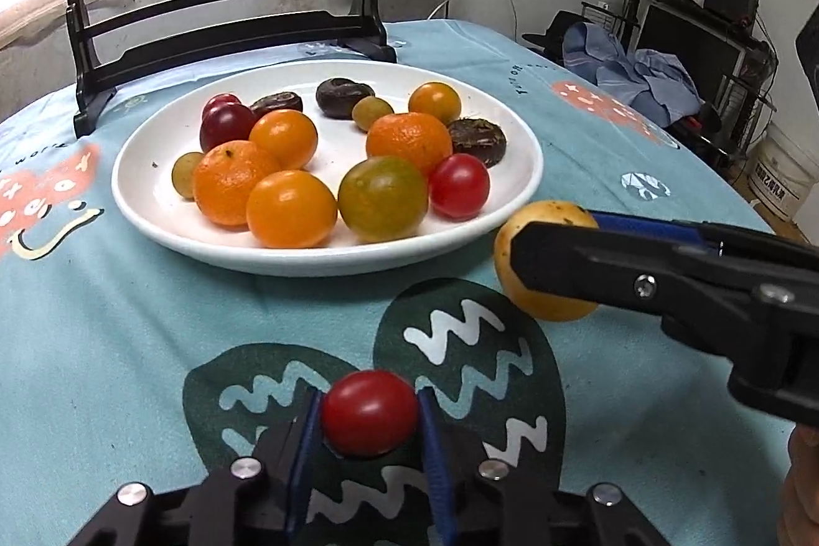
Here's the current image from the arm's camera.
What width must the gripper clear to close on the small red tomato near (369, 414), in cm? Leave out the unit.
2.9

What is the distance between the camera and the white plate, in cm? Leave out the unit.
17.8

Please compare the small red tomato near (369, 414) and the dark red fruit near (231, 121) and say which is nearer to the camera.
small red tomato

